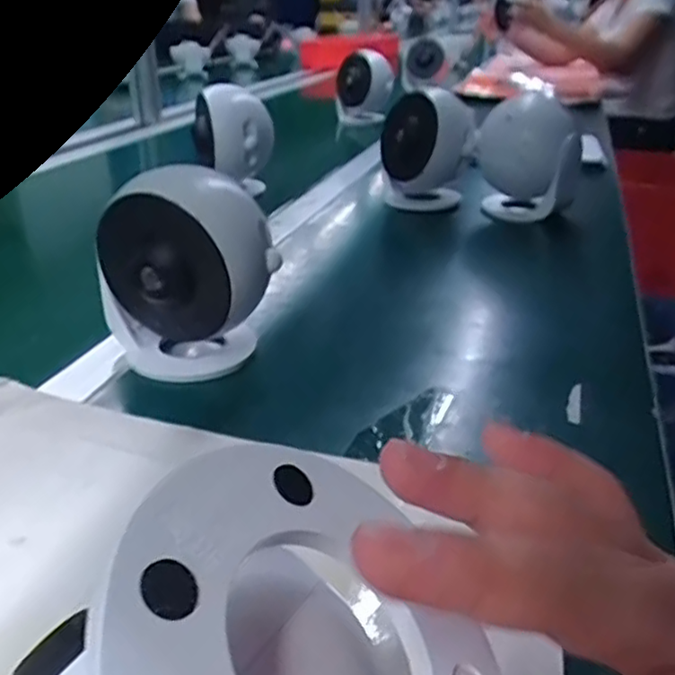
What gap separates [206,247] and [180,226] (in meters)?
0.020

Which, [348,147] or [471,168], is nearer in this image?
[471,168]

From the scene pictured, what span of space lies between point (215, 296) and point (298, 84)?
162.1 cm

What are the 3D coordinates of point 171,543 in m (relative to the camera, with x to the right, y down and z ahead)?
(-0.030, 0.038, 0.122)

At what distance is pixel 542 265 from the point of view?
2.277 feet

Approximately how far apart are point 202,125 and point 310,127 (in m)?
1.185

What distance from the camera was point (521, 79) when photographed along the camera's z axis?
1763mm

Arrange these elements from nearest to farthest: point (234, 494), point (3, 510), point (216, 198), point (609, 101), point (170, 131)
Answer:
point (234, 494) < point (3, 510) < point (216, 198) < point (170, 131) < point (609, 101)

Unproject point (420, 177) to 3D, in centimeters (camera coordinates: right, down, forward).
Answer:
(9.3, -17.9, 74.7)

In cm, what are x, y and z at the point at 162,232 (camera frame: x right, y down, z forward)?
(-10.9, -6.5, 41.8)

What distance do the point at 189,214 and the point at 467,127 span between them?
43.3 centimetres

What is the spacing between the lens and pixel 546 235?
0.710m

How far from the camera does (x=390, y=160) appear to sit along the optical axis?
0.779m

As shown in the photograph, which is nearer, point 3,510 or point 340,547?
point 340,547

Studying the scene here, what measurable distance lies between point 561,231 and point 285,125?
141.1cm

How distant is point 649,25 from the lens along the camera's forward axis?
144.1 centimetres

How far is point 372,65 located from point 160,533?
1.206m

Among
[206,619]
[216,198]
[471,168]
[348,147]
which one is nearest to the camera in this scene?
[206,619]

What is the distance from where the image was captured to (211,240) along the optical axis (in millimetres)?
405

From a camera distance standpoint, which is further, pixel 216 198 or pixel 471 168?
pixel 471 168

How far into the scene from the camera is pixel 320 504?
15.5cm

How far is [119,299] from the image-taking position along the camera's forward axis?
46.1 cm

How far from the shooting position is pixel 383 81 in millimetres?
1220
